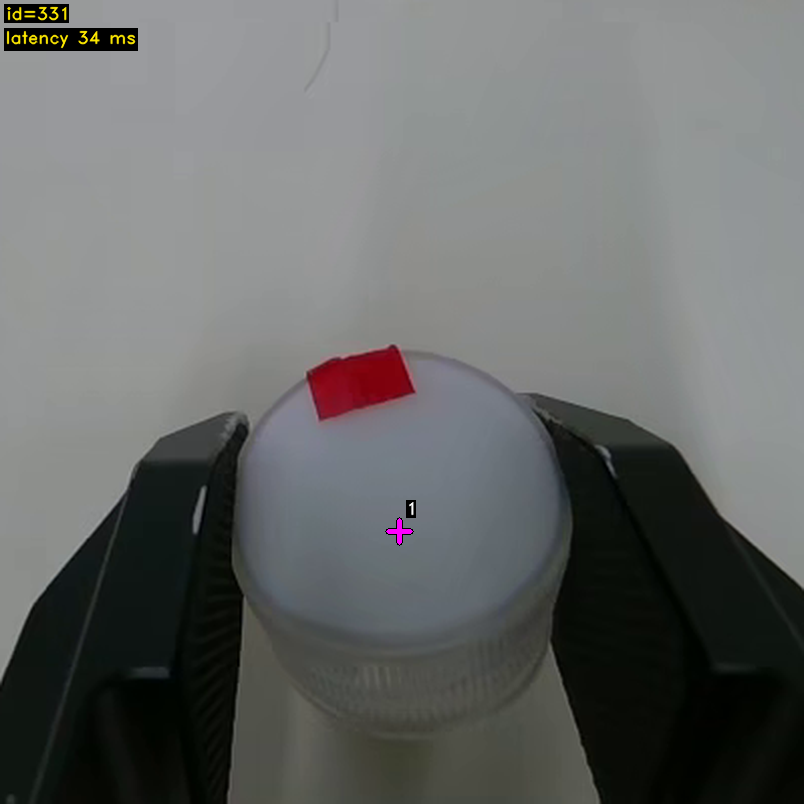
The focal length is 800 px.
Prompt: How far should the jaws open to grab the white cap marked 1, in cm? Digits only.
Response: 3.4

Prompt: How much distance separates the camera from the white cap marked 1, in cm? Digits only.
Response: 7.5

